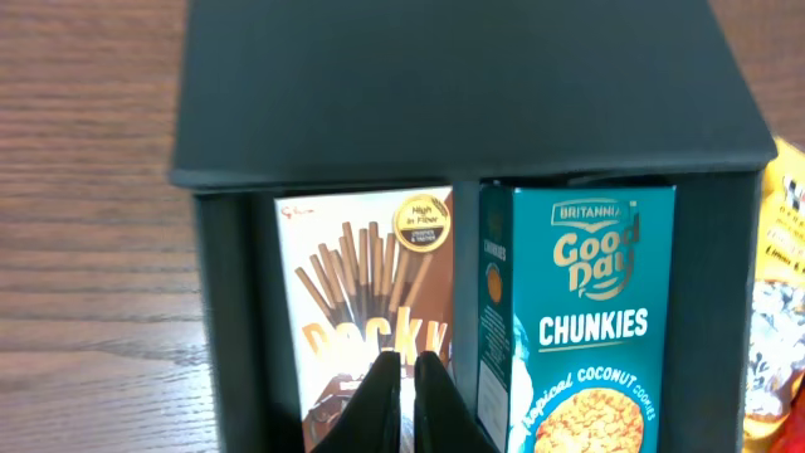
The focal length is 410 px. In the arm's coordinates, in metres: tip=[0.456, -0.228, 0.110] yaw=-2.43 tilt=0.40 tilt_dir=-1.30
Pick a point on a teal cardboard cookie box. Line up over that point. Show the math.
Teal cardboard cookie box: pixel (574, 259)
Going straight down, the gripper lands at: (368, 289)
Error right in the image ≈ 0.085 m
Error up in the image ≈ 0.014 m
Image right, in the arm's axes = (cos(yaw), sin(yaw)) = (cos(-2.43), sin(-2.43)) = (-0.757, -0.653)
Image up, in the arm's axes = (-sin(yaw), cos(yaw)) = (0.653, -0.757)
Move = error right * image right + error up * image up = 0.085 * (-0.757, -0.653) + 0.014 * (0.653, -0.757) = (-0.055, -0.066) m
New position = tip + move = (0.456, -0.228) + (-0.055, -0.066) = (0.401, -0.294) m
Length of the move = sqrt((-0.055)^2 + (-0.066)^2) = 0.086 m
Already lined up (within 0.02 m)? 0.086 >= 0.02, so no
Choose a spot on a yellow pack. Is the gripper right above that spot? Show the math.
Yellow pack: pixel (775, 365)
Going straight down, the gripper lands at: (368, 289)
Error right in the image ≈ 0.228 m
Error up in the image ≈ -0.053 m
Image right, in the arm's axes = (cos(yaw), sin(yaw)) = (cos(-2.43), sin(-2.43)) = (-0.757, -0.653)
Image up, in the arm's axes = (-sin(yaw), cos(yaw)) = (0.653, -0.757)
Move = error right * image right + error up * image up = 0.228 * (-0.757, -0.653) + (-0.053) * (0.653, -0.757) = (-0.207, -0.109) m
New position = tip + move = (0.456, -0.228) + (-0.207, -0.109) = (0.249, -0.337) m
Length of the move = sqrt((-0.207)^2 + (-0.109)^2) = 0.234 m
Lined up (within 0.02 m)? 0.234 >= 0.02, so no
